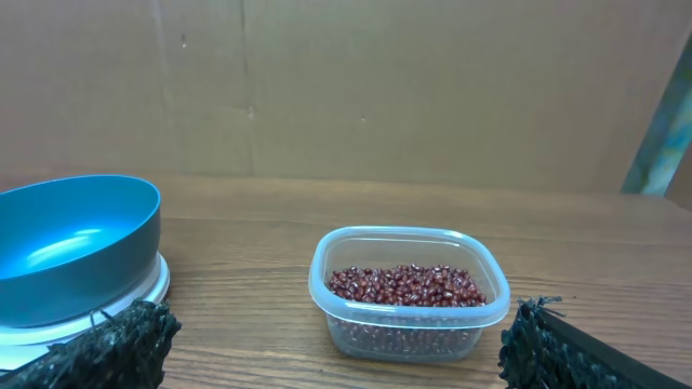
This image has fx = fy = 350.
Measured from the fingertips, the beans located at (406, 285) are 22.8 cm away.
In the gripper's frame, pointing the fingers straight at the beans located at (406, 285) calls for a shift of 5.5 cm to the right and 13.3 cm down.
